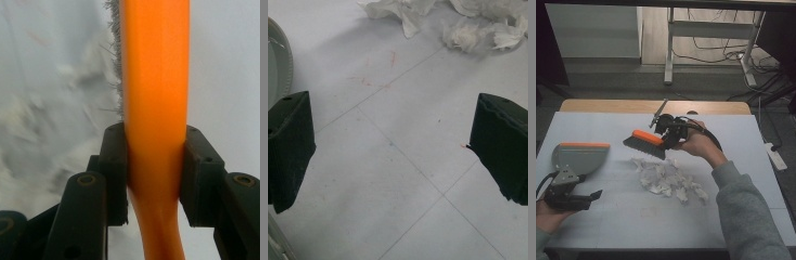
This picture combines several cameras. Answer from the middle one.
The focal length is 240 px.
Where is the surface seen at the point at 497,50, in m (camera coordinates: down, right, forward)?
(-0.077, 0.095, 0.234)

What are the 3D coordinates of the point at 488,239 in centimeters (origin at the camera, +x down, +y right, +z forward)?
(6.9, 5.6, 15.1)

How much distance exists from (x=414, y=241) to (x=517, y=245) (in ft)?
0.211

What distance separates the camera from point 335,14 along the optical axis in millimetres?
235

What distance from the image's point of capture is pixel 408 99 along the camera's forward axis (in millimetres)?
196

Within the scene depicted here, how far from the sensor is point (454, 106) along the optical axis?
0.197 metres

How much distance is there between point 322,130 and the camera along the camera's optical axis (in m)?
0.173

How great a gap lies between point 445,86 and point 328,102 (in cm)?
10.0

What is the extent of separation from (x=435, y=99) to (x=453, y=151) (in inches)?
1.86

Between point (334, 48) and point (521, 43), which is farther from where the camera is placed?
point (521, 43)

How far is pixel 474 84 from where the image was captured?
0.210 m

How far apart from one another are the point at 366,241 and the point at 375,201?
2.4cm

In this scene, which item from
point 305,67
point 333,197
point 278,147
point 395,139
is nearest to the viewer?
point 278,147

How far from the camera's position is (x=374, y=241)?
0.142 m

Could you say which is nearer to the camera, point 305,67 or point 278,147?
point 278,147

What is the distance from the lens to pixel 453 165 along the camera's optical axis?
6.79 inches

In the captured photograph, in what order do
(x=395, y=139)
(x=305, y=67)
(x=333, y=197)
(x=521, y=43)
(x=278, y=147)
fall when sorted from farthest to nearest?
(x=521, y=43) → (x=305, y=67) → (x=395, y=139) → (x=333, y=197) → (x=278, y=147)

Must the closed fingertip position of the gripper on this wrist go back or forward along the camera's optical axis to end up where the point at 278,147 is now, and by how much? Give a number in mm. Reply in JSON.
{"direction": "back", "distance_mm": 37}

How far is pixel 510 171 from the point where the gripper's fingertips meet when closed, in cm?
5.2

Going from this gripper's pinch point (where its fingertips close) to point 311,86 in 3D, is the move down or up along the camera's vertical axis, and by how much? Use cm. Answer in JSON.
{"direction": "up", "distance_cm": 3.2}

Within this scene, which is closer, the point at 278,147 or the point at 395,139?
the point at 278,147

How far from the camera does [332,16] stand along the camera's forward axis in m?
0.233

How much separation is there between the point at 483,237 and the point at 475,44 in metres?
0.173

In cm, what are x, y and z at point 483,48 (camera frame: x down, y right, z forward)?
(-7.9, 8.1, 23.3)

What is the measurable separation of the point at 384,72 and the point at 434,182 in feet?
0.340

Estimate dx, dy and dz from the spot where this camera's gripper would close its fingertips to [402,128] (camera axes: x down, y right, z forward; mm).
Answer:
(3, 8, 74)

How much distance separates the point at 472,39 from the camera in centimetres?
23.7
